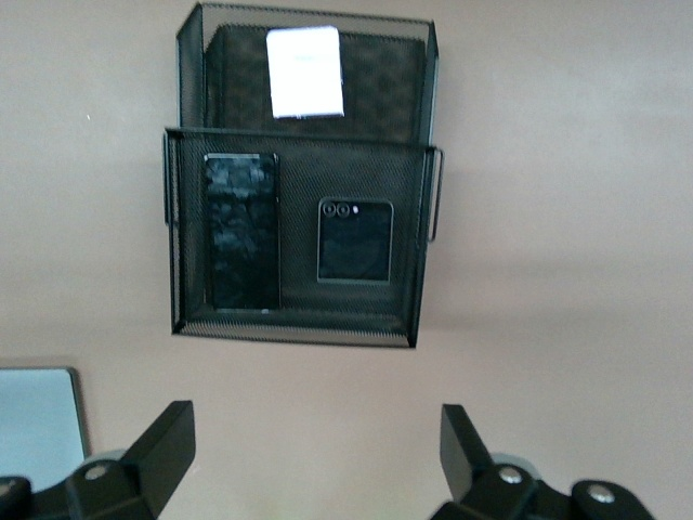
[request] The surface at (590, 213) to the surface at (244, 290), how far? Give it in centimetres. Write numbers in words.
[reply] forty-five centimetres
[request] Between the surface at (329, 69) and the surface at (274, 341), what's closest to the camera?
[reply] the surface at (274, 341)
[request] the depth at the surface at (633, 167)? Give it in centimetres. Write numbers in words.
[reply] fifty-three centimetres
[request] Where along the depth axis is the surface at (72, 169), counting from the camera? Give it in centimetres. Write numbers in words.
[reply] fifty-three centimetres
